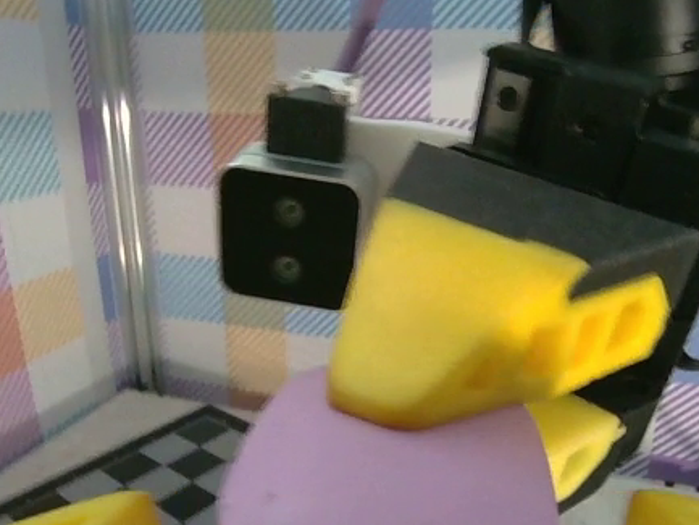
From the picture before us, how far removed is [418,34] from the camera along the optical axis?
2.153ft

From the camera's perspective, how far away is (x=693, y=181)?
12.2 centimetres

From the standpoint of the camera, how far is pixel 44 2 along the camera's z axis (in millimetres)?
694

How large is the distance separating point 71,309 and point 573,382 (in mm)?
758

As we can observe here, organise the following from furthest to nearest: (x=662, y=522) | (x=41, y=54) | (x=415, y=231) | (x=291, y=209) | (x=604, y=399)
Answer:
1. (x=41, y=54)
2. (x=291, y=209)
3. (x=604, y=399)
4. (x=415, y=231)
5. (x=662, y=522)

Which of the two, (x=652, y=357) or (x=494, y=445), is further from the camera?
(x=652, y=357)

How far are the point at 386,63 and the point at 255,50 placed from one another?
0.499 feet

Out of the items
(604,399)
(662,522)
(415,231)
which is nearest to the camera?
(662,522)

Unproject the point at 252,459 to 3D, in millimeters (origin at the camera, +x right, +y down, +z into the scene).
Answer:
(-13, 26, 82)

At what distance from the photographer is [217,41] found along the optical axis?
0.732m

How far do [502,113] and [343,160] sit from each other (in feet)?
0.159

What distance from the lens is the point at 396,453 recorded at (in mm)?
84

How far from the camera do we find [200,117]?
76.4cm

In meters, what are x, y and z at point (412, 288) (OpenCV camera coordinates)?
(0.009, 0.004, 0.094)

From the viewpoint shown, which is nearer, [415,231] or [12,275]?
[415,231]

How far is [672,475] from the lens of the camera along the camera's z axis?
26.40 inches

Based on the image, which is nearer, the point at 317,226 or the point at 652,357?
the point at 652,357

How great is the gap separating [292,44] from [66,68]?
0.842 ft

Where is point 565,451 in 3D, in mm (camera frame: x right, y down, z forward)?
(40, 35, 113)

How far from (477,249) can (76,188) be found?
2.456ft

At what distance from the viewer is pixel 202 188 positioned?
77.9cm

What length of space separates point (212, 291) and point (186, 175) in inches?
5.87

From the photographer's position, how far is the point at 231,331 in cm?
82.9
